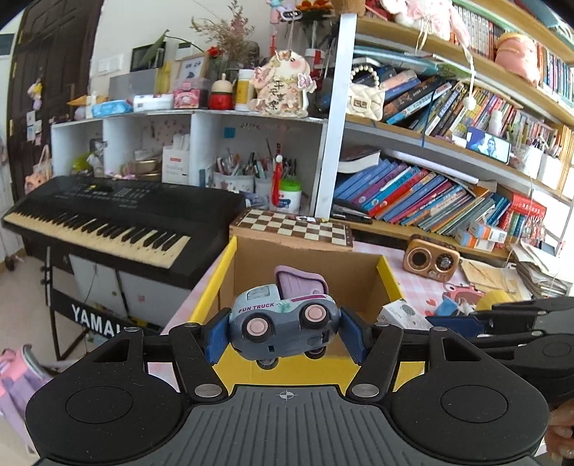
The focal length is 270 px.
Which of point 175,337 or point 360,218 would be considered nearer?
point 175,337

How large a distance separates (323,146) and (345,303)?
0.405m

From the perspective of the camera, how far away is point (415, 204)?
0.730m

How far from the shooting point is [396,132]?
1.934 ft

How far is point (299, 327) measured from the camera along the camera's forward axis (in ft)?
0.402

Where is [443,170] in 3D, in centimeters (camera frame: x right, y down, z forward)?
(44.7, -22.1, 65.5)

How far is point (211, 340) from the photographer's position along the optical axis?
0.333 feet

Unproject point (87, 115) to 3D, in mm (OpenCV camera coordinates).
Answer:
(-776, -513, 723)

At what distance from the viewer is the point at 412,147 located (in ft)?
2.394

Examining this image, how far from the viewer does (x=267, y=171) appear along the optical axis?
852mm

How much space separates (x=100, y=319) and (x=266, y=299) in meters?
0.957

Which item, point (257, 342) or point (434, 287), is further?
point (434, 287)

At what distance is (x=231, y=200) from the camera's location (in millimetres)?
695

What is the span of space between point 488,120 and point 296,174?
0.673 metres

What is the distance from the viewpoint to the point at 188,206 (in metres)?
0.649

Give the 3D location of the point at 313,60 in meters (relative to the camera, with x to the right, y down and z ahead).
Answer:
(0.071, -0.521, 0.612)

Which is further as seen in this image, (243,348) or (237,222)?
(237,222)

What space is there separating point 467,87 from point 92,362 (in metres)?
0.905

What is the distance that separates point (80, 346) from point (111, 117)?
1.079m

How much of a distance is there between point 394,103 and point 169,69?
0.842 m

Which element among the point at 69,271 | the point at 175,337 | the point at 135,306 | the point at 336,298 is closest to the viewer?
the point at 175,337

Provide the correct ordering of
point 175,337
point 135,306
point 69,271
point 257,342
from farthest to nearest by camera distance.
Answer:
point 69,271
point 135,306
point 257,342
point 175,337

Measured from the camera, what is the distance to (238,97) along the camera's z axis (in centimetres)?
64.3
